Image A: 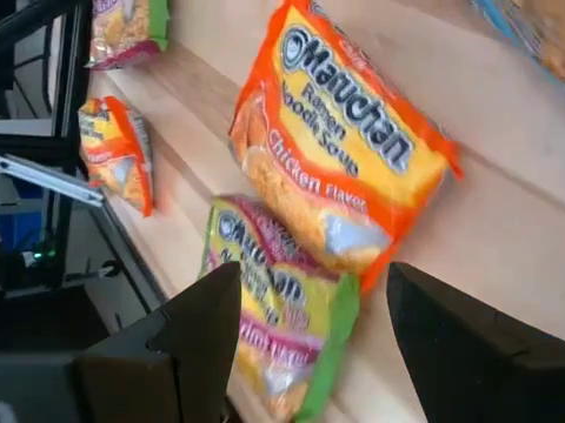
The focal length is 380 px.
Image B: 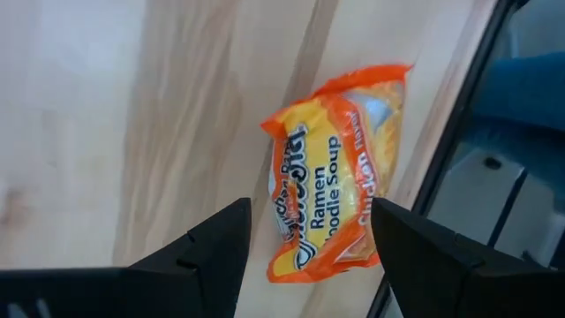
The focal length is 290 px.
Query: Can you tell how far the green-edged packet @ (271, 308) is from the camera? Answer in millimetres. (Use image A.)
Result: 221
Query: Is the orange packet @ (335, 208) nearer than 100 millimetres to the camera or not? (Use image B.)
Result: Nope
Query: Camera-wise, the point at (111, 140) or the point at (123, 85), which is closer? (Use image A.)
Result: point at (111, 140)
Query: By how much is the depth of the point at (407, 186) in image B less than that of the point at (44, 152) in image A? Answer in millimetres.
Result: 272
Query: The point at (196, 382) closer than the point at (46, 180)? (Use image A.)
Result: Yep
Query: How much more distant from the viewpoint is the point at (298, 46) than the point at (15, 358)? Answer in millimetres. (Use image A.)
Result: 161
